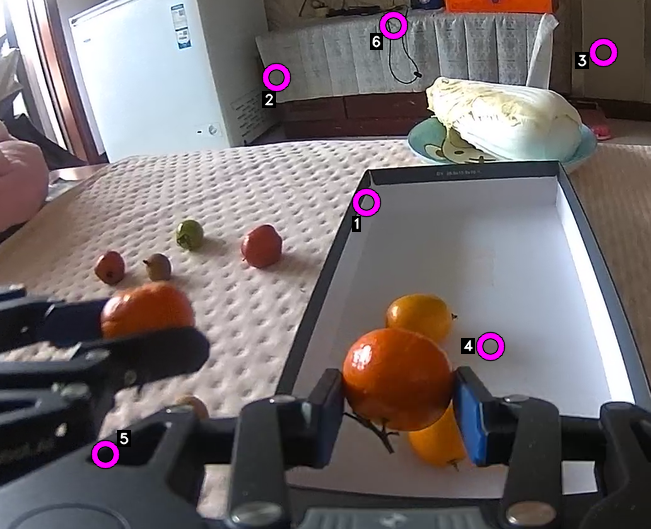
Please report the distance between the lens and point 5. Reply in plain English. It's roughly 7.2 cm from the lens.
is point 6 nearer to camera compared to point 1 no
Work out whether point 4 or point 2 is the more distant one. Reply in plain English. Point 2, by depth.
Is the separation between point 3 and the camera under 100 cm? no
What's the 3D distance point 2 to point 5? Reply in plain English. Approximately 209.8 cm.
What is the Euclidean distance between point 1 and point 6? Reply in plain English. 151.8 cm
